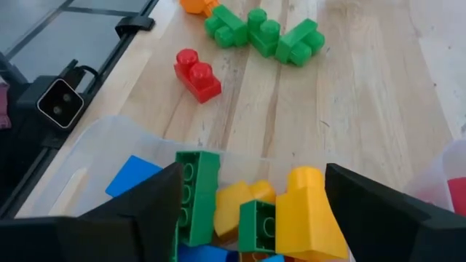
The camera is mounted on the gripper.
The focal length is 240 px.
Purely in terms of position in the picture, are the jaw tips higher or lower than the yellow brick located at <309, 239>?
higher
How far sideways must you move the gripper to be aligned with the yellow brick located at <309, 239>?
right 31 mm
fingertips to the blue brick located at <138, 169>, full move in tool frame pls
left 93 mm, down 46 mm, forward 82 mm
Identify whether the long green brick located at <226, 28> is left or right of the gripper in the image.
left
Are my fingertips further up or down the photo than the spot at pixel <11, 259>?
up
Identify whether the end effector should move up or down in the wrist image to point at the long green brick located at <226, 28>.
up
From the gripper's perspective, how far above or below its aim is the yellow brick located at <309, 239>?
down 45 mm
